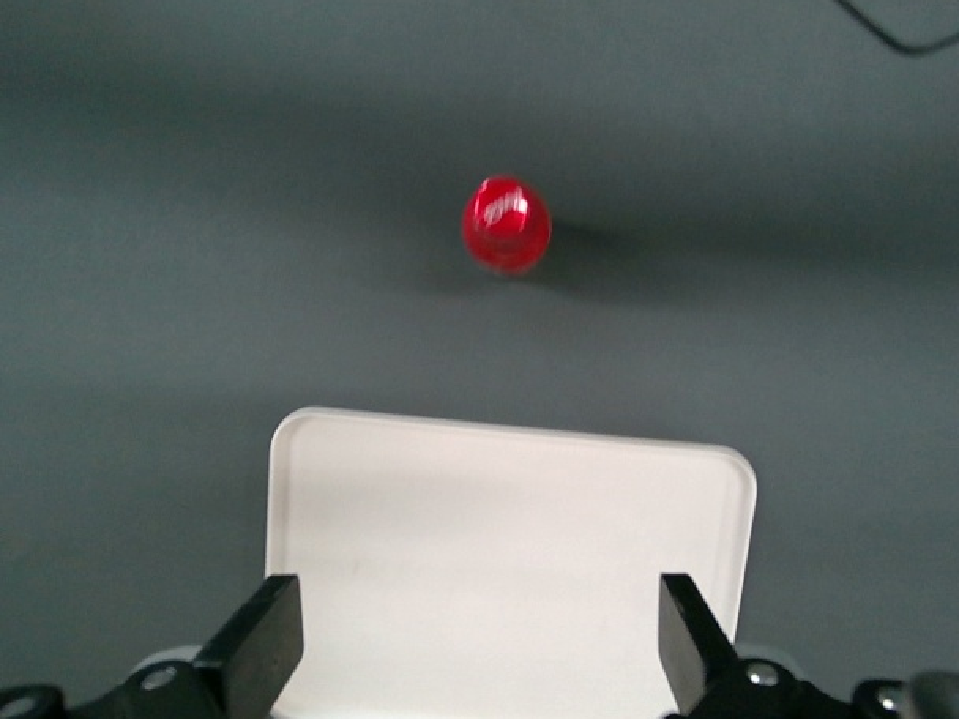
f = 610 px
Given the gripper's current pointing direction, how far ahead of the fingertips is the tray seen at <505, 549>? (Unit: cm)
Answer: That'd be 31.6 cm.
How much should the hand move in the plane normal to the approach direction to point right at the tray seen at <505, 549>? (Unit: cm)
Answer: It's 0.3 cm right and 12.6 cm down in the gripper's frame.
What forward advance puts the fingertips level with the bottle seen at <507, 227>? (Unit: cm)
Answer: I'd say 18.8 cm.
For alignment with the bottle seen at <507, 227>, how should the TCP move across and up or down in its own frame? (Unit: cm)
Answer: It's 0.6 cm right and 11.0 cm up.
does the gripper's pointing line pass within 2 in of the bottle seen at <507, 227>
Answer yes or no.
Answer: no
